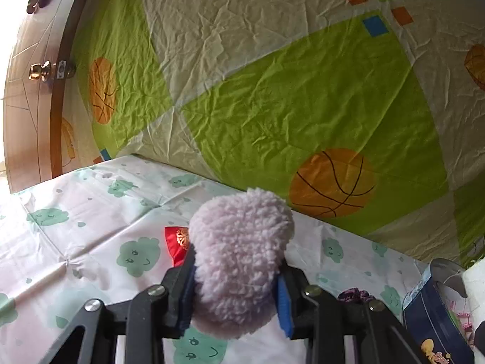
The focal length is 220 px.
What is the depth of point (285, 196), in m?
0.389
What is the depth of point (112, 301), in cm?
15.4
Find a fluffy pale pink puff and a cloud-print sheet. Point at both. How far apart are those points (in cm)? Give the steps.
Fluffy pale pink puff: at (239, 235), depth: about 10.0 cm
Cloud-print sheet: at (60, 244), depth: about 18.3 cm
Gap in the image plane: about 20.3 cm
Depth gap = 18.3 - 10.0 = 8.3 cm
Distance = sqrt(gap in the image plane^2 + depth gap^2) = sqrt(20.3^2 + 8.3^2) = 21.9 cm
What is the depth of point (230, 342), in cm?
15.3
